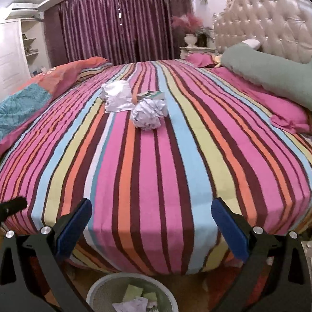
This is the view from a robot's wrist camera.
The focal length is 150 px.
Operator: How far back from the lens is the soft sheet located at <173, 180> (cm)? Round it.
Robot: 21
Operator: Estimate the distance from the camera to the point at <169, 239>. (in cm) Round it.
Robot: 16
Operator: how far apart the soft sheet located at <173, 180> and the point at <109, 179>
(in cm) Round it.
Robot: 10
